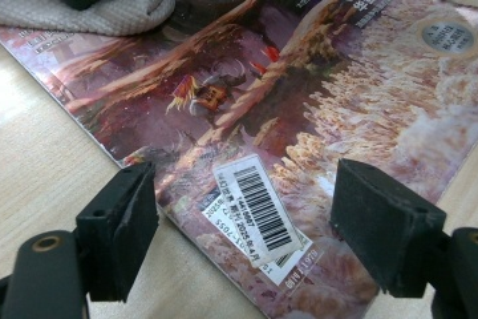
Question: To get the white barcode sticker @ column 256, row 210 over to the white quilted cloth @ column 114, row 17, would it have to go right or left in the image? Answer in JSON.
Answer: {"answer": "left"}

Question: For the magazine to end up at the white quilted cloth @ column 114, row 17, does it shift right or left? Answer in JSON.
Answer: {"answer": "left"}

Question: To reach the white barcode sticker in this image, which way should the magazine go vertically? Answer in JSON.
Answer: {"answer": "down"}

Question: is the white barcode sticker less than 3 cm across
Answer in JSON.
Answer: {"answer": true}

